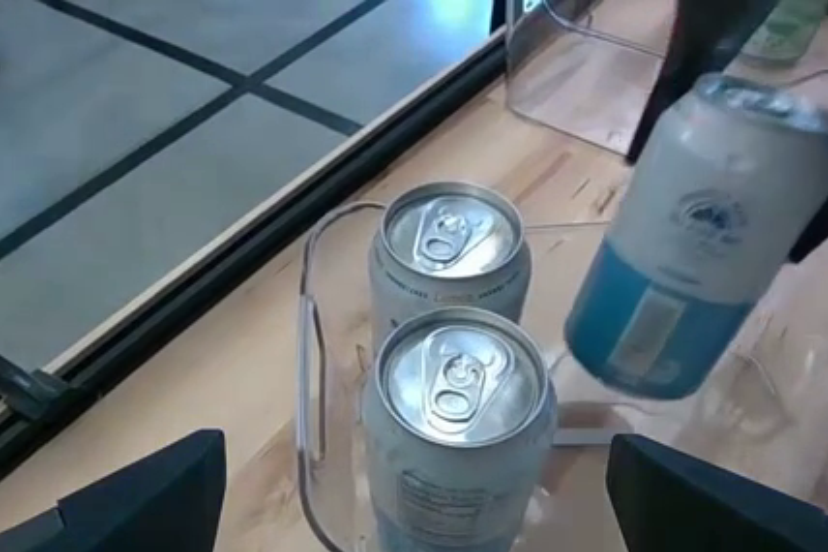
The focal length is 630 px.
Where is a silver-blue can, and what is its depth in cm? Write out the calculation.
Location: (699, 231)
Edge pixels: (623, 197), (775, 277)
Span in the image = √((775 − 623)² + (277 − 197)²) = 172 px
Physical span ≈ 5.6 cm
Depth = focal length × physical span / span in the image = 630 × 5.6 / 172 = 20.5 cm
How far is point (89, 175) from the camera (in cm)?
205.6
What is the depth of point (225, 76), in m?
2.386
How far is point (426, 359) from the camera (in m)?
0.205
